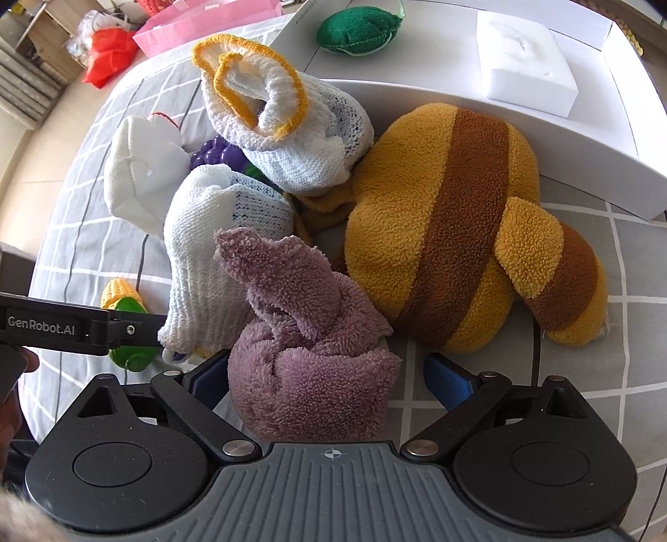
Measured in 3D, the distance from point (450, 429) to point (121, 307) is 20.7 cm.
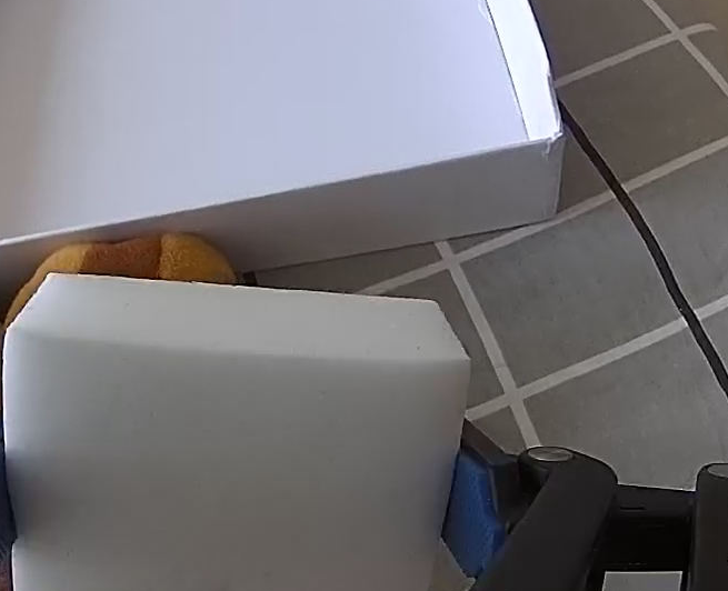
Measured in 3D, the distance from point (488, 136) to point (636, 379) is 11.3 cm.
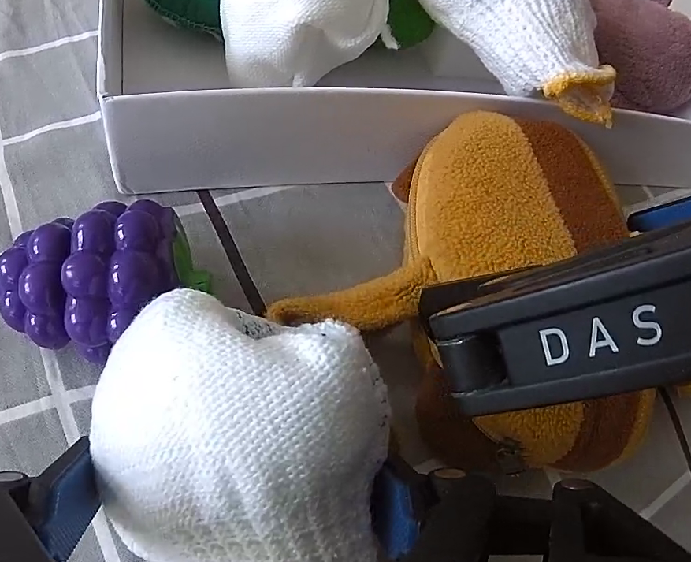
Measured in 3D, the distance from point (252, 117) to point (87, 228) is 6.4 cm.
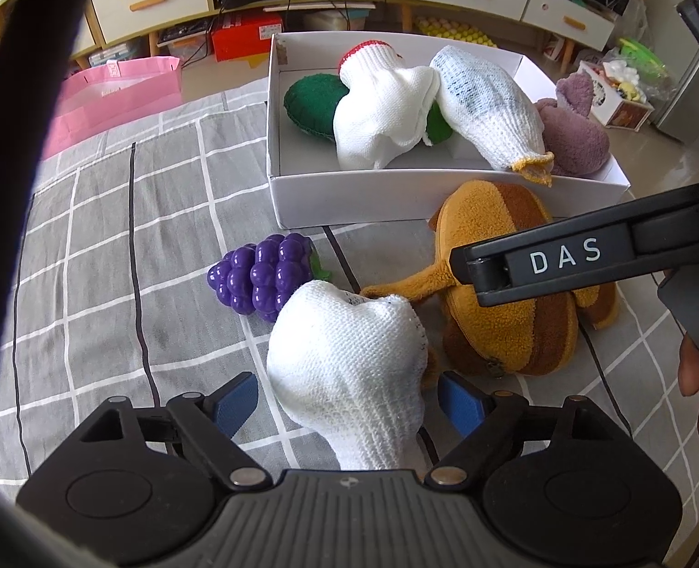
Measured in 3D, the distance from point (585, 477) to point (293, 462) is 14.3 cm.
